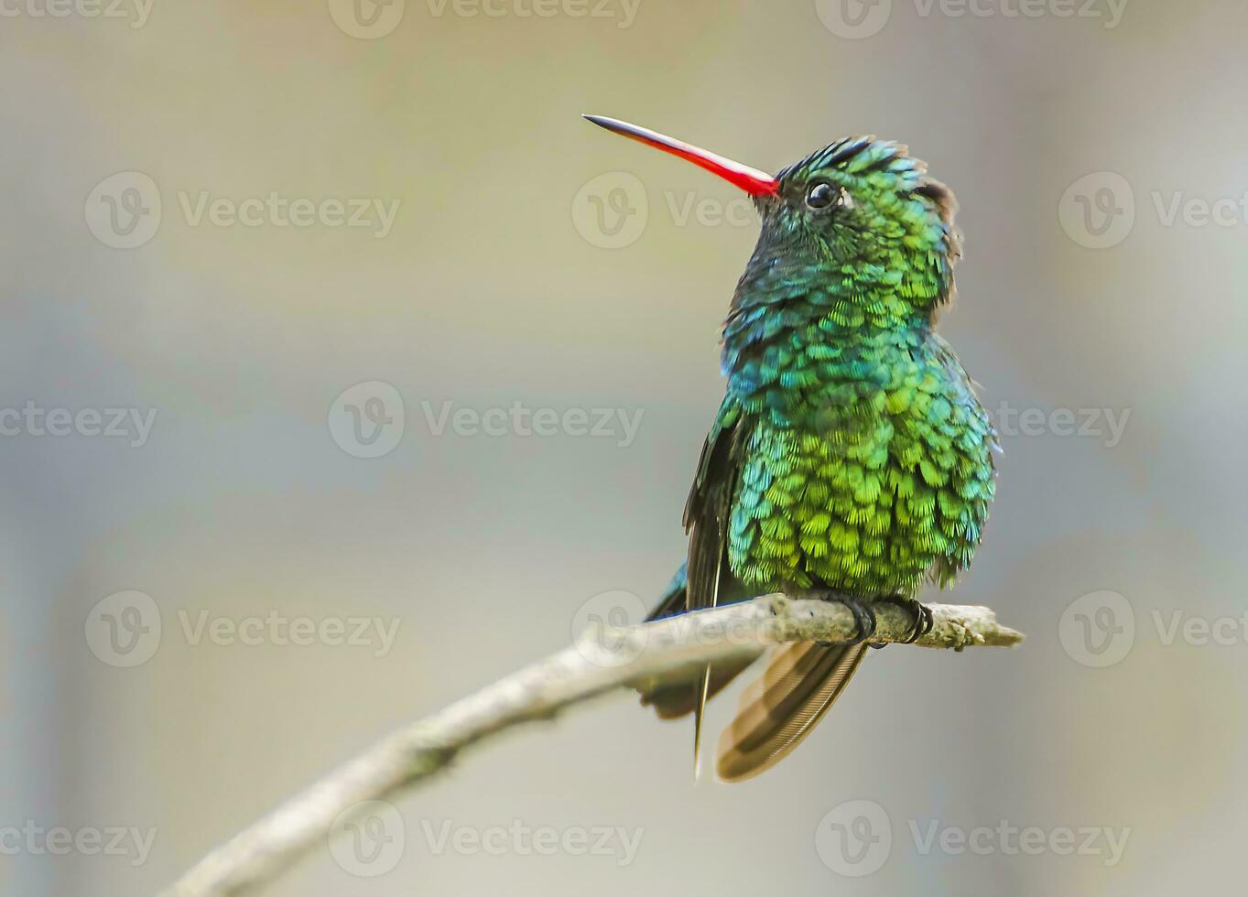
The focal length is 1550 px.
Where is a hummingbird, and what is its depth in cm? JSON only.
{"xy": [829, 429], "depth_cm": 13.8}
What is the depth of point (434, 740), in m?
0.12
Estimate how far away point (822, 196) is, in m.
0.14
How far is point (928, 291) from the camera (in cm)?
13.6
